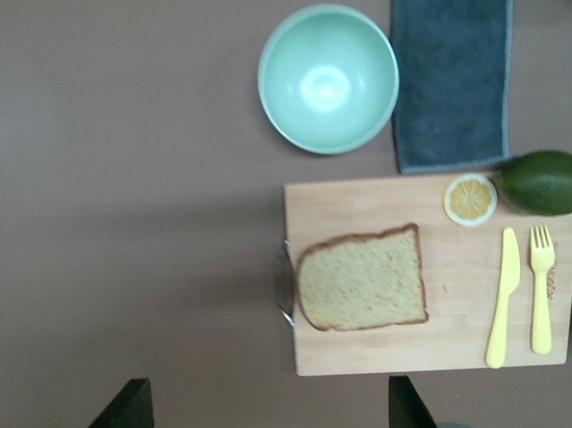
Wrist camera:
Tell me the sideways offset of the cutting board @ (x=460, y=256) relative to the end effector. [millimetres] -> Right 202 millimetres
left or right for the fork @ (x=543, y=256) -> Right
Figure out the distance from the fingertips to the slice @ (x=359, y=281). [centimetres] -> 30.4 centimetres
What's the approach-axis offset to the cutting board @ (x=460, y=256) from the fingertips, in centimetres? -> 30.1 centimetres
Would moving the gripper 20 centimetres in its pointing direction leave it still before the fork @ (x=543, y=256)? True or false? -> True
